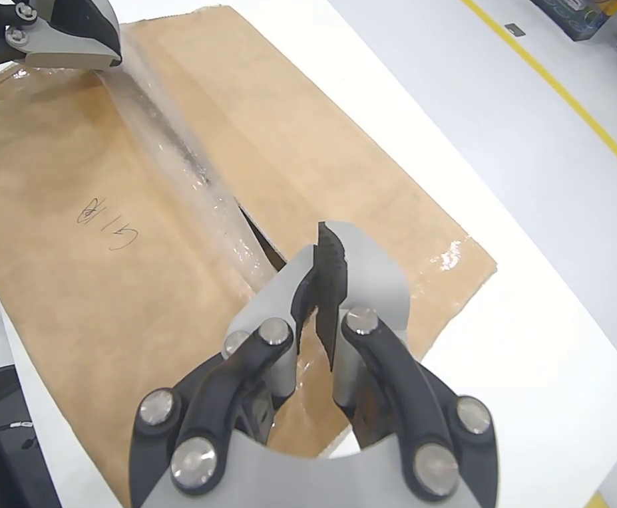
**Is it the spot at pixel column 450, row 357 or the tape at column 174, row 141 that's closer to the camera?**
the tape at column 174, row 141

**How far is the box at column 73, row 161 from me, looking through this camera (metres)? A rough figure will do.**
0.19m

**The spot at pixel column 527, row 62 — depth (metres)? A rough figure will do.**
1.74m

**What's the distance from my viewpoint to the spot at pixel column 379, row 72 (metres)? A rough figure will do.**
0.52m

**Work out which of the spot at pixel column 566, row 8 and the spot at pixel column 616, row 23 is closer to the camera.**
the spot at pixel column 566, row 8

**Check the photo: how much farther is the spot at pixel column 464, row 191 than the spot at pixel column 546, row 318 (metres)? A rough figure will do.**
0.06m

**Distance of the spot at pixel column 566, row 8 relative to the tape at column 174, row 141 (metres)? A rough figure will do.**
3.03m

